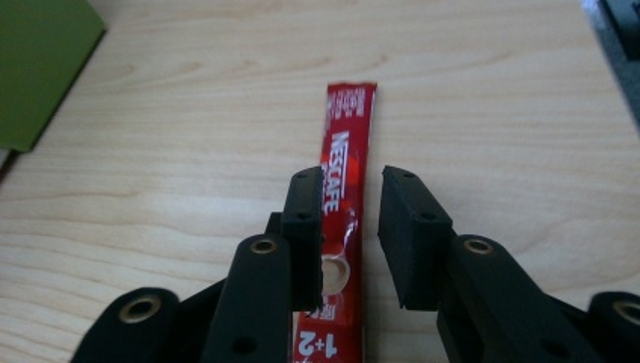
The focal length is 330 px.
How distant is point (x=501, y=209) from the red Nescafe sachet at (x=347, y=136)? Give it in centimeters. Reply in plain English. Just about 7.0 cm.
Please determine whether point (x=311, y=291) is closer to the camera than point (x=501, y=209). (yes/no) Yes
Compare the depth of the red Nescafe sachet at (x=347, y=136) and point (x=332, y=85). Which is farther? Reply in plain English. Point (x=332, y=85) is the more distant one.
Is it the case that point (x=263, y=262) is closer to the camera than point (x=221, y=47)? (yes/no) Yes
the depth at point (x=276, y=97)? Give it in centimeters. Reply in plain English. About 18.4 cm.
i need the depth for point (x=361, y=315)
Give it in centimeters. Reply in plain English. 11.3 cm.
